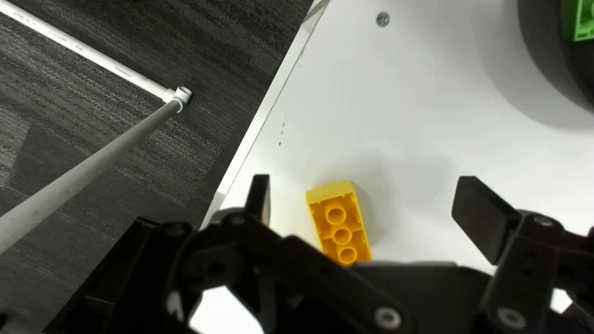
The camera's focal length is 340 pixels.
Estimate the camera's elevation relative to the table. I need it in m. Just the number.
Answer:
0.217
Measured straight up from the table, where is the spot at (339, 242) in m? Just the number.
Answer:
0.025
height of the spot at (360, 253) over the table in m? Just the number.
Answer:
0.021
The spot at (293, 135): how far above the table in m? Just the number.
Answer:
0.000
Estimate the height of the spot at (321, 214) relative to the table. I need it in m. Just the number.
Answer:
0.019
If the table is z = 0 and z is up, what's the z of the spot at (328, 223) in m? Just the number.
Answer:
0.019
